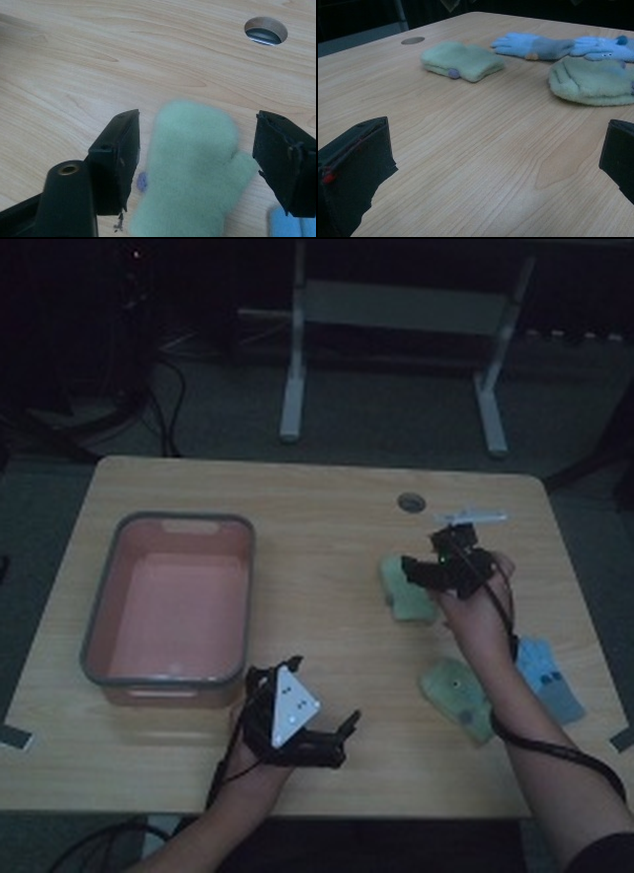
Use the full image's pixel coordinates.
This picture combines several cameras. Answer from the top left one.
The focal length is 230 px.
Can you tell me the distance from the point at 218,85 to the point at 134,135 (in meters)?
0.15

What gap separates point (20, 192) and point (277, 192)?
187mm

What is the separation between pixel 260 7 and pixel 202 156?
0.736 feet

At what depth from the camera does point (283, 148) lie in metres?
0.08

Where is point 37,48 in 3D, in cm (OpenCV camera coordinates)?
(-13.5, -7.9, 26.6)

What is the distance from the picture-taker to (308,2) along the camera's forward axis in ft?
0.91

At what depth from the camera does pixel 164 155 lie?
0.17 m

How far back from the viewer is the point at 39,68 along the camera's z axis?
0.25 meters

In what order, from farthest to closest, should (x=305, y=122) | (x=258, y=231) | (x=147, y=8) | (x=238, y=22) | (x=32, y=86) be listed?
1. (x=147, y=8)
2. (x=238, y=22)
3. (x=32, y=86)
4. (x=305, y=122)
5. (x=258, y=231)

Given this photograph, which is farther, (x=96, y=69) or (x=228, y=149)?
(x=96, y=69)

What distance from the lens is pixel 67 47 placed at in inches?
10.39

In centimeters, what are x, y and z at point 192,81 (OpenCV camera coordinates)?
(3.5, -3.8, 22.8)

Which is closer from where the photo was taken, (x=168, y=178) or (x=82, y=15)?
(x=168, y=178)

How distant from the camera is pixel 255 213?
163mm

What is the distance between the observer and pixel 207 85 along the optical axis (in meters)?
0.22

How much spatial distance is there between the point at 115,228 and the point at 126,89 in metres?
0.12

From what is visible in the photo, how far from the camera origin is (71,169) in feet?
0.23

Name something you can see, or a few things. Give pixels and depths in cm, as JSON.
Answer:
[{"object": "green mitten", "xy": [189, 169], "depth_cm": 16.4}]
